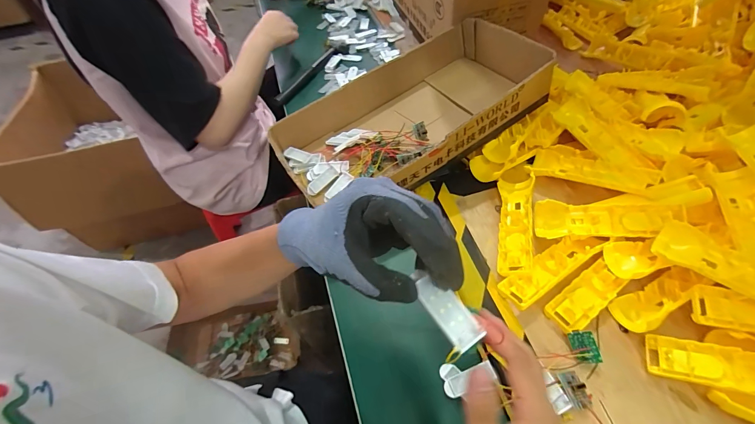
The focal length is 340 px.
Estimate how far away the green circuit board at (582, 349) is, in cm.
37.9
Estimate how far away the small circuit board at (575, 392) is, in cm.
36.1
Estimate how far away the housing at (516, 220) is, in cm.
48.1
